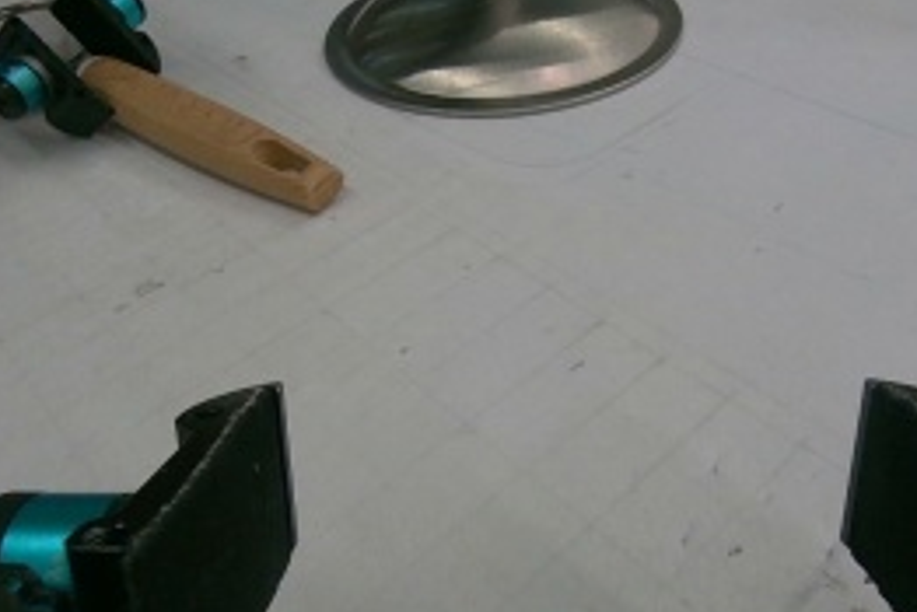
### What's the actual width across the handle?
2.2 cm.

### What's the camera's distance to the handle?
25.8 cm.

